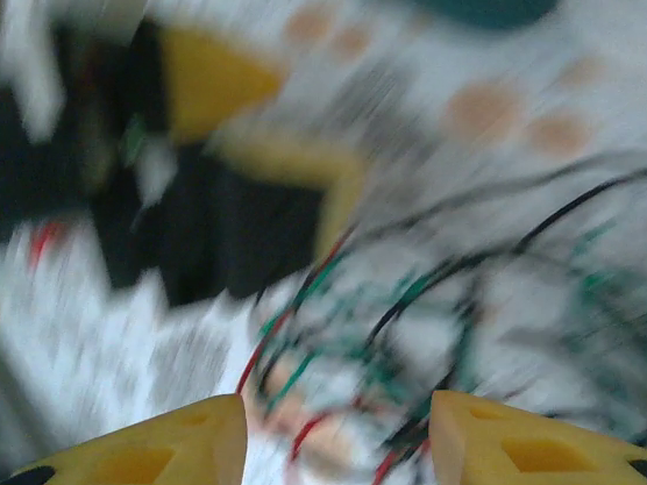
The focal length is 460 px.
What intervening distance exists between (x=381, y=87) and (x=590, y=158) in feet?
0.415

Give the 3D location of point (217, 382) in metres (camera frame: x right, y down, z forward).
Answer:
(-0.061, 0.081, 0.263)

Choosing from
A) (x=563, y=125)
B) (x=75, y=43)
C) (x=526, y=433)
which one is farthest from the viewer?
(x=563, y=125)

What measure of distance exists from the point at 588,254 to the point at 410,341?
93mm

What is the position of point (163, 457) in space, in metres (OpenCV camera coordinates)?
(-0.025, 0.034, 0.072)

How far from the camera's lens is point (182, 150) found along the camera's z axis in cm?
13.0

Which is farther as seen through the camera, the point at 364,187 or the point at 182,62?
the point at 364,187

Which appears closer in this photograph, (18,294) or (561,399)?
(561,399)

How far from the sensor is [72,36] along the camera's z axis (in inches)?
5.32

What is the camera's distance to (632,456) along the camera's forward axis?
63mm

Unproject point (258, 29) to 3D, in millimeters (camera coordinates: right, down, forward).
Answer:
(-48, -160, 340)

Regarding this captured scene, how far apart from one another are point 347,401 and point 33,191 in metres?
0.167

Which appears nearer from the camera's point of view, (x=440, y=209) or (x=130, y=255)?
(x=130, y=255)

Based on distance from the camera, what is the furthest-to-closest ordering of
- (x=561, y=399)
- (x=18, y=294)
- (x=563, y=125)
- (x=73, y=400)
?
1. (x=18, y=294)
2. (x=73, y=400)
3. (x=563, y=125)
4. (x=561, y=399)

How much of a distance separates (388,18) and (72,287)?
292mm

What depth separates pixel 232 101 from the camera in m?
0.223

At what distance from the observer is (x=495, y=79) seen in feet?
0.828

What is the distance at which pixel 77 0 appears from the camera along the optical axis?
12.4 centimetres

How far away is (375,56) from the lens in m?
0.290

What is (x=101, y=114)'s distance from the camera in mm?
149

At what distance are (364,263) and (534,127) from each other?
115mm

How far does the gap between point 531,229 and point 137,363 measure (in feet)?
0.804

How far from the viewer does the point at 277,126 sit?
304mm
